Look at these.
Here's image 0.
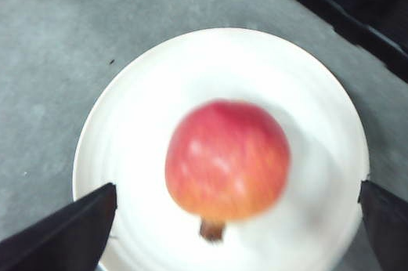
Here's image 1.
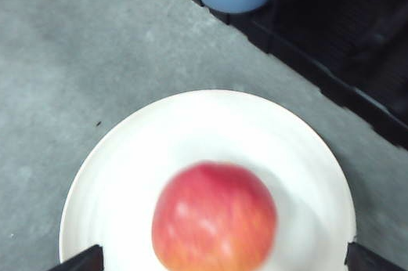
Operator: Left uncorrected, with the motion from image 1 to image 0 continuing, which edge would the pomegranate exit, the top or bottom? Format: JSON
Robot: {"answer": "top"}
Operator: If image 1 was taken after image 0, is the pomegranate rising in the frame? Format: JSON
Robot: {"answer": "no"}
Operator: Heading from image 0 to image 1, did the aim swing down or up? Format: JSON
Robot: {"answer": "up"}
